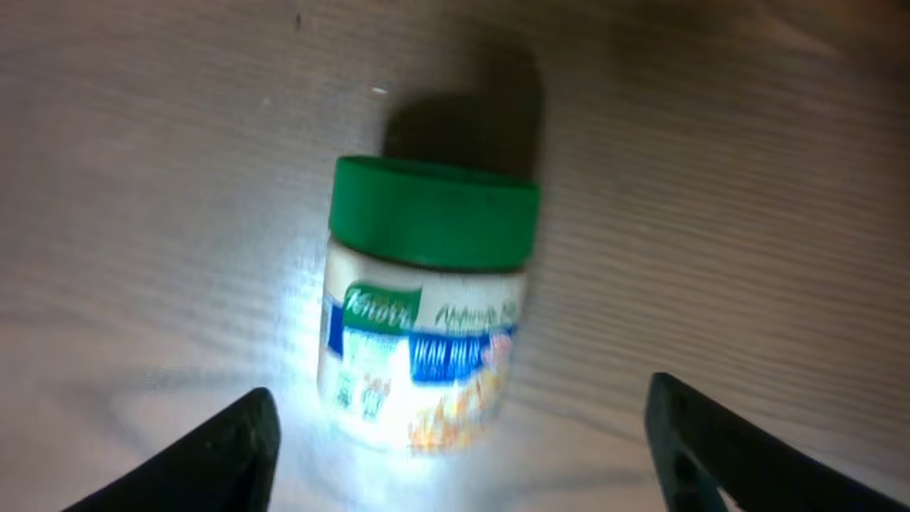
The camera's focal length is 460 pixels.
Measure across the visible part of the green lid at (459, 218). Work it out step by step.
Real span ~ 5.9 cm
Endpoints: (333, 201), (533, 229)
Span in pixels = sqrt((533 - 333)**2 + (229 - 201)**2) = 202 px
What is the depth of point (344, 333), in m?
0.129
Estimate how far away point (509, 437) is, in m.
0.211
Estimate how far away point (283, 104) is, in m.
0.176
